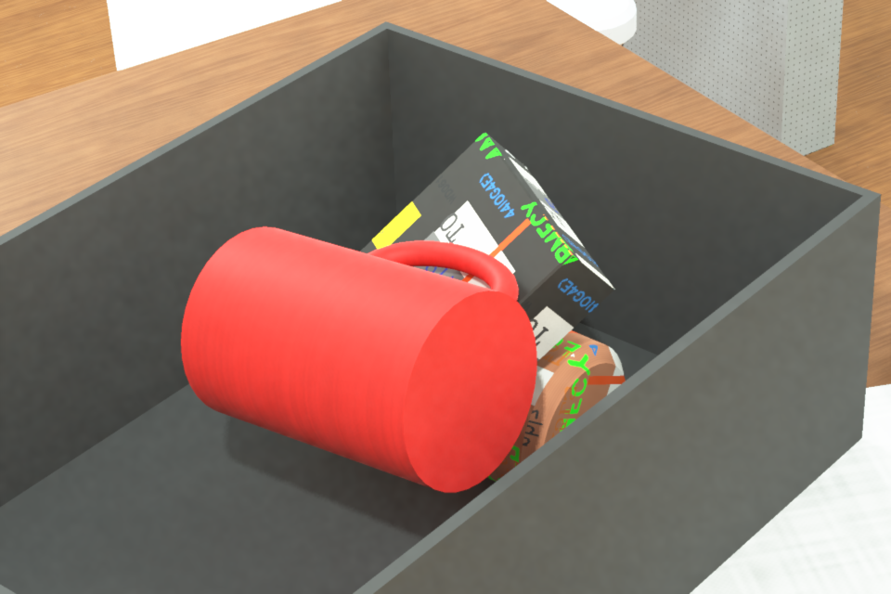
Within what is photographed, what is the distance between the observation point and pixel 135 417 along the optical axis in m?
1.028

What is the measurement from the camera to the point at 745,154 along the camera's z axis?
3.178 feet

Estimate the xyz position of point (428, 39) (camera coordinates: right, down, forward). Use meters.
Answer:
(-0.008, -0.116, 1.065)

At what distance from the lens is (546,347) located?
0.914 metres

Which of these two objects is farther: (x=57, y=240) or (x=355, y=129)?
(x=355, y=129)

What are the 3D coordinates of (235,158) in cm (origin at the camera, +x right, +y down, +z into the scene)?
(-9.1, -6.0, 102.3)

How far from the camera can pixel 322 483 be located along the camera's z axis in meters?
0.986

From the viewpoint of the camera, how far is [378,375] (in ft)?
2.684

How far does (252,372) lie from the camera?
85.7 cm

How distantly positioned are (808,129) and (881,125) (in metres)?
0.121

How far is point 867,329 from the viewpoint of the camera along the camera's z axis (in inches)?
38.23

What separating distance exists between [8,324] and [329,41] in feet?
1.412

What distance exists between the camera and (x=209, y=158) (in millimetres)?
1009

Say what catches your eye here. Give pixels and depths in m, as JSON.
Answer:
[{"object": "mug", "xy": [366, 352], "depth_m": 0.823}]

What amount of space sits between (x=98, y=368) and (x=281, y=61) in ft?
1.178

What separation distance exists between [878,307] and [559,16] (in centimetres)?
33.7

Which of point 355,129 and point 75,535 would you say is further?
point 355,129

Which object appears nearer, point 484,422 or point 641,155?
point 484,422
